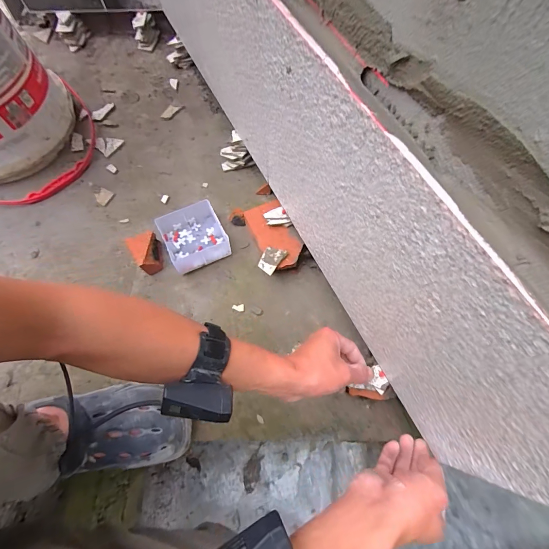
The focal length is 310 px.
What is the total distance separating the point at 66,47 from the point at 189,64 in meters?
0.370

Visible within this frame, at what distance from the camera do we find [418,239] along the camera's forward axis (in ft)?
0.785

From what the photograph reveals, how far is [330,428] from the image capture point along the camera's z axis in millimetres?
487

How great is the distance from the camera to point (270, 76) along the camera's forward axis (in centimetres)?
35.8

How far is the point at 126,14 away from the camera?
0.797 meters

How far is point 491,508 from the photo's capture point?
172.8cm

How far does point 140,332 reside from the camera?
0.306 m

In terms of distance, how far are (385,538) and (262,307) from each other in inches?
14.01

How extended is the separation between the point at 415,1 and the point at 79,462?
1.880 feet

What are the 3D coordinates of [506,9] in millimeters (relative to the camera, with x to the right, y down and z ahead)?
(107, -122, 142)

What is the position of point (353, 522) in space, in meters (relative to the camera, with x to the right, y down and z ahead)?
(0.075, 0.233, 0.289)

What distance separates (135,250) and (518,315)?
54.4 centimetres

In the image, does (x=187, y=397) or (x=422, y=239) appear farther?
(x=187, y=397)

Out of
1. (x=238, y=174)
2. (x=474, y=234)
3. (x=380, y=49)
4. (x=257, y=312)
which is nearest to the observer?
(x=474, y=234)

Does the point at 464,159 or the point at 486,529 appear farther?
the point at 486,529

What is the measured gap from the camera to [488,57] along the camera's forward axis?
157 mm

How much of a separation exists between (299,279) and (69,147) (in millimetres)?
607

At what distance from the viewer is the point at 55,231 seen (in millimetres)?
623

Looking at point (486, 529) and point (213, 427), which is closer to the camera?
point (213, 427)

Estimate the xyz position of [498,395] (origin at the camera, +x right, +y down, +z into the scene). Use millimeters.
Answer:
(167, 91, 230)

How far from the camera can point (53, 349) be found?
10.82 inches

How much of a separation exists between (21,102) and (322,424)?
2.653ft

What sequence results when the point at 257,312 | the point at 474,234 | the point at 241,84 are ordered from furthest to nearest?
the point at 257,312
the point at 241,84
the point at 474,234
